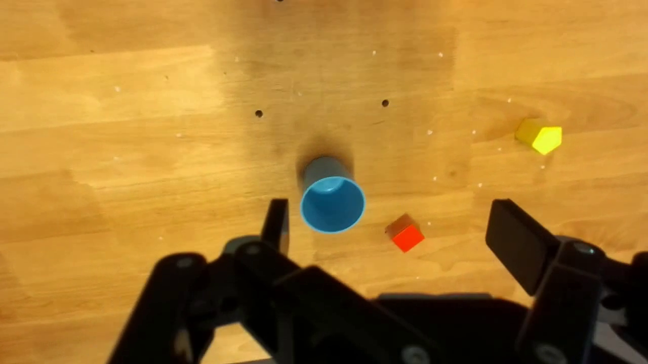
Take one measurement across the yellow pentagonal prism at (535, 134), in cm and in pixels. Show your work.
Real size ≈ 6.0 cm
Endpoints: (517, 127), (560, 144)
Apparent size = √((560 − 517)² + (144 − 127)²) = 46 px
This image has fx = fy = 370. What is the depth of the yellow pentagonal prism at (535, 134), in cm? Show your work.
Distance from the camera = focal length × real size ÷ apparent size = 370 × 6.0 ÷ 46 = 48.3 cm
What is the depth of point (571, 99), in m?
0.500
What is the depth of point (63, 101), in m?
0.439
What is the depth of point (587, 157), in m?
0.542
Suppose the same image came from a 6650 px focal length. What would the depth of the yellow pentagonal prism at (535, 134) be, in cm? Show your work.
Distance from the camera = focal length × real size ÷ apparent size = 6650 × 6.0 ÷ 46 = 867.4 cm
